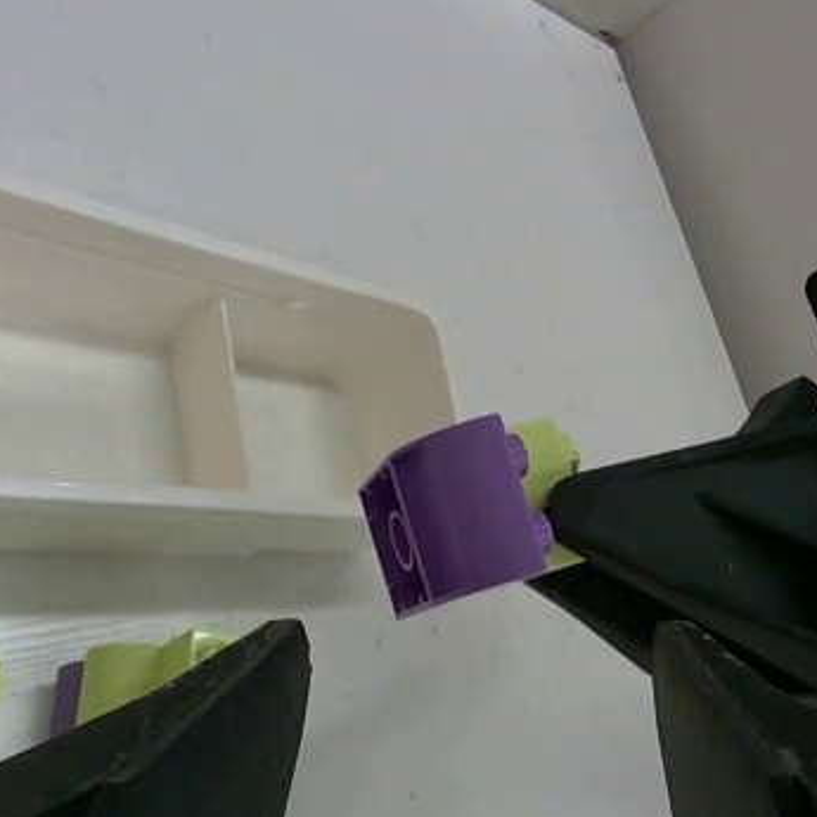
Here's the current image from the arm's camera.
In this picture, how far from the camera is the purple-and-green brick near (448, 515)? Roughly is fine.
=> Roughly 18 cm from the viewpoint.
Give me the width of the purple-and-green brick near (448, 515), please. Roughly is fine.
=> Best guess: 4 cm.
